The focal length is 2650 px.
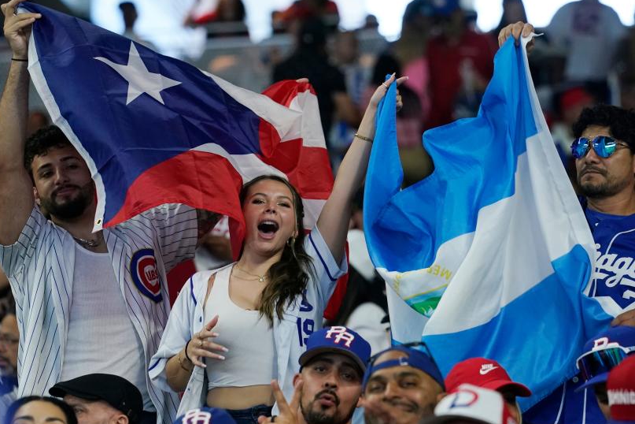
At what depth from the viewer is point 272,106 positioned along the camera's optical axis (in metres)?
14.3

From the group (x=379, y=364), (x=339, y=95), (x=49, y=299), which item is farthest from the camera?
(x=339, y=95)

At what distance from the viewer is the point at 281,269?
12493 mm

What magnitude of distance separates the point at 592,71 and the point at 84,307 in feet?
52.3

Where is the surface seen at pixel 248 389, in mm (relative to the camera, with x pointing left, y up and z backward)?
(318, -815, -12157)

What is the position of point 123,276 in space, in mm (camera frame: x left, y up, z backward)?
(928, -307, -12693)

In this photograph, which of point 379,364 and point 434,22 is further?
point 434,22

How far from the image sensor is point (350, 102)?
78.3ft

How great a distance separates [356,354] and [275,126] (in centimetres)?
276

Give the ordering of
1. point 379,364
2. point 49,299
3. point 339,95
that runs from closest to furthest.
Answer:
point 379,364, point 49,299, point 339,95

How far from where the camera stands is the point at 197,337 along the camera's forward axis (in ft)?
38.7

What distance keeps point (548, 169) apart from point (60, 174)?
7.78 ft

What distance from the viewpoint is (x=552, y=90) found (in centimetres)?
2779

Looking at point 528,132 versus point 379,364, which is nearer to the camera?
point 379,364

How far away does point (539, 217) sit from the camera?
12.6 meters

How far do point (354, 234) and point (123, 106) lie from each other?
4.20 m

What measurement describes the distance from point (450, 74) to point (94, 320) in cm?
1278

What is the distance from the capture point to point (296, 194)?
42.7ft

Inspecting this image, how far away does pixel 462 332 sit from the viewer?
40.0 ft

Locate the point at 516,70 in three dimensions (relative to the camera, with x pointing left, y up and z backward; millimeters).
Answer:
(-976, 693, -12980)

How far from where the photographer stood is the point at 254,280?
41.2ft

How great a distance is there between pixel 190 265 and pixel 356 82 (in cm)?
1379
